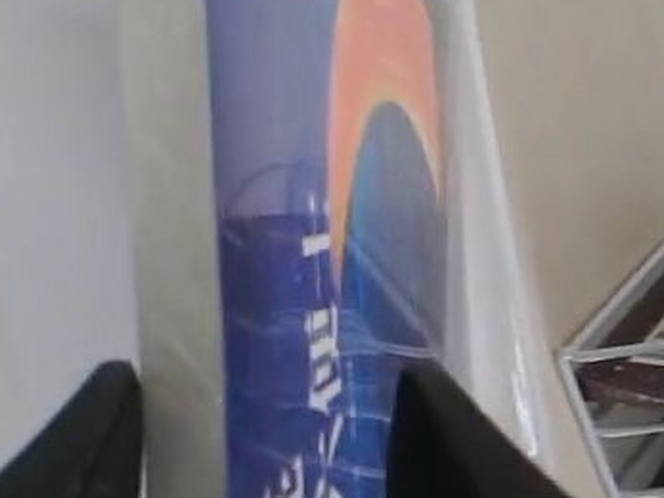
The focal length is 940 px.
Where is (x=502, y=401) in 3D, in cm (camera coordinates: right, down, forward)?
(6.1, 5.4, 34.7)

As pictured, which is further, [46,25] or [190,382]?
[46,25]

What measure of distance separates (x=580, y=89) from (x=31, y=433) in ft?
0.849

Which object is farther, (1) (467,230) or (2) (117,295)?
(1) (467,230)

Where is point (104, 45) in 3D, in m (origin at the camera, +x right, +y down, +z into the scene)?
(-0.059, -0.053, 0.239)

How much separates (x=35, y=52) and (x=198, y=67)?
134 millimetres

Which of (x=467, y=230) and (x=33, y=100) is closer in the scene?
(x=33, y=100)

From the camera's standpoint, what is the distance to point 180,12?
4.23 inches

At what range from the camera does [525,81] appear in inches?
14.27

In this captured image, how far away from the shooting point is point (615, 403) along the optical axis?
373mm

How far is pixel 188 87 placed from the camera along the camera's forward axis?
0.108m

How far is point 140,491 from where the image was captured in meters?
0.111

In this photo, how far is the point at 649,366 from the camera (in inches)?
14.20

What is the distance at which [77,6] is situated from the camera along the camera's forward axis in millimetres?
233

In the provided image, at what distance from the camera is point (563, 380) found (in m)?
0.377

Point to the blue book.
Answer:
(303, 336)

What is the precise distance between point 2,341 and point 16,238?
2.5 cm

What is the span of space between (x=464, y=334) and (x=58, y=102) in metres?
0.168
